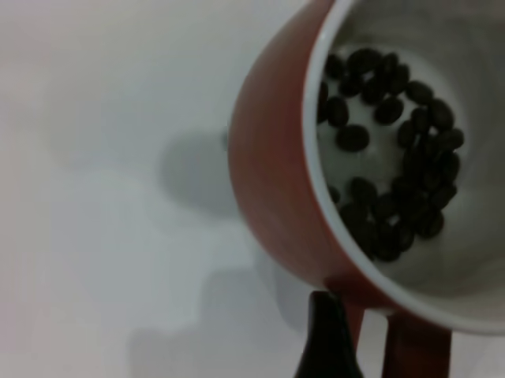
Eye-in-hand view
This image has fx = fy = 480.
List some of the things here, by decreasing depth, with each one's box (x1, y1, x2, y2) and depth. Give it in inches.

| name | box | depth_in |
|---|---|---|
| coffee bean | [397, 120, 416, 148] | 7.0 |
| coffee bean | [437, 152, 460, 183] | 7.0 |
| coffee bean | [411, 108, 430, 134] | 6.9 |
| coffee bean | [435, 129, 465, 151] | 6.9 |
| coffee bean | [406, 80, 433, 105] | 6.9 |
| coffee bean | [372, 193, 397, 220] | 6.9 |
| coffee bean | [428, 99, 454, 132] | 6.9 |
| coffee bean | [350, 177, 378, 206] | 6.9 |
| coffee bean | [430, 184, 457, 209] | 6.9 |
| coffee bean | [374, 97, 404, 125] | 6.9 |
| coffee bean | [339, 203, 368, 228] | 6.9 |
| coffee bean | [336, 125, 370, 152] | 6.9 |

